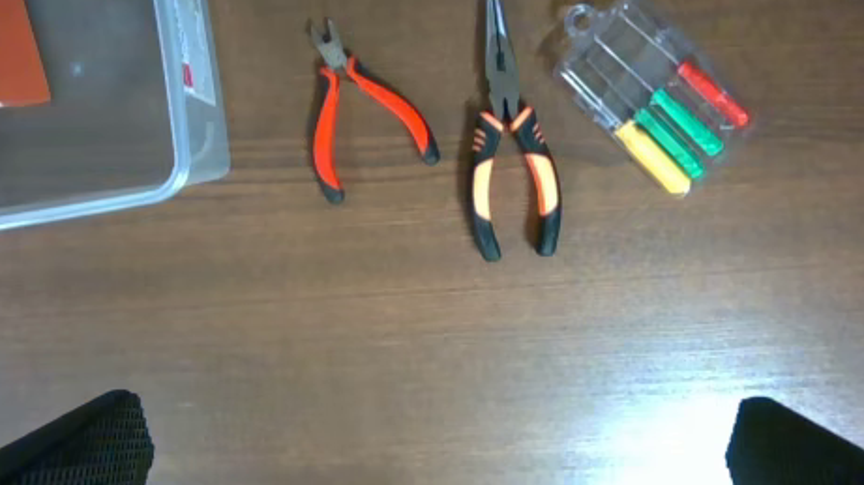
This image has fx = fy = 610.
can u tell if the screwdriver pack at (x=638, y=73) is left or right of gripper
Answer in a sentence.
From the hand's current position, the screwdriver pack at (x=638, y=73) is to the right.
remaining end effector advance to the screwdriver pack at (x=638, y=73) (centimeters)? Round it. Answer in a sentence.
Counting only the direction the gripper points, the screwdriver pack at (x=638, y=73) is ahead of the jaw tips by 31 centimeters.
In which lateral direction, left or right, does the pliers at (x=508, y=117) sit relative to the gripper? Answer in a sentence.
Compared with the jaws, the pliers at (x=508, y=117) is off to the right.
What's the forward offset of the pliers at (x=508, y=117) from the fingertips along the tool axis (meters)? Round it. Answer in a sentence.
For the fingertips to be even with the pliers at (x=508, y=117), the arm must advance 0.30 meters.
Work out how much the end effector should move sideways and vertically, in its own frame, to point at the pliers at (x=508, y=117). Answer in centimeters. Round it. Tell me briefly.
You'd move 4 centimeters right and 4 centimeters down.
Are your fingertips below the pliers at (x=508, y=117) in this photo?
Yes.
